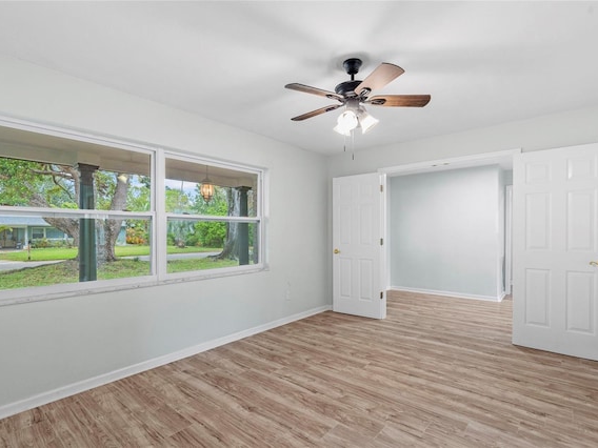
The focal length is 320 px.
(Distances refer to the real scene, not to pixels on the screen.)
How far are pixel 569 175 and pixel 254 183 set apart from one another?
344 cm

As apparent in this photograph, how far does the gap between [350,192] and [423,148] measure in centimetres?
118

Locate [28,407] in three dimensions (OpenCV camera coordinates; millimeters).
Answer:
(-1944, 1322, 2288)

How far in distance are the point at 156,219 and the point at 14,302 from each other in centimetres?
122

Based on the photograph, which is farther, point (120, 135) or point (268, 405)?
point (120, 135)

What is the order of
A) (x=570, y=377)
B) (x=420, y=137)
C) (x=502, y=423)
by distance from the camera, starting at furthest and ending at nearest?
(x=420, y=137) → (x=570, y=377) → (x=502, y=423)

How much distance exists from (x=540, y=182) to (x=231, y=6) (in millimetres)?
3419

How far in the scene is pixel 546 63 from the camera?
2.33 meters

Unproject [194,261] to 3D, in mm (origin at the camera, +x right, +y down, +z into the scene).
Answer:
(-1147, 408, 3476)

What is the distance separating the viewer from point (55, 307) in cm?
244

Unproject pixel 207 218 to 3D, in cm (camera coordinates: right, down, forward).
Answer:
(-103, -7, 359)

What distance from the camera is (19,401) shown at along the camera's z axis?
2255 millimetres

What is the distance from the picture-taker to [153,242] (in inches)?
123

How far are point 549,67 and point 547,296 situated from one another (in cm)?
226

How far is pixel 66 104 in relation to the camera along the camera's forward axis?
8.22 ft

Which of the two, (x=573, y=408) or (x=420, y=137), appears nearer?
(x=573, y=408)

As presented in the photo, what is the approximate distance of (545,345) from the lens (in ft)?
10.9

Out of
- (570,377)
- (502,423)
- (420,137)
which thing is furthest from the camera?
(420,137)

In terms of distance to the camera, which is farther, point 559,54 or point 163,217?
point 163,217

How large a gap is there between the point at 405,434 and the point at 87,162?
10.5 feet

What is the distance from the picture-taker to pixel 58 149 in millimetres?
2599

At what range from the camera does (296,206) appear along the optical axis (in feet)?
15.0

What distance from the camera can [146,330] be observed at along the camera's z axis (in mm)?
2950
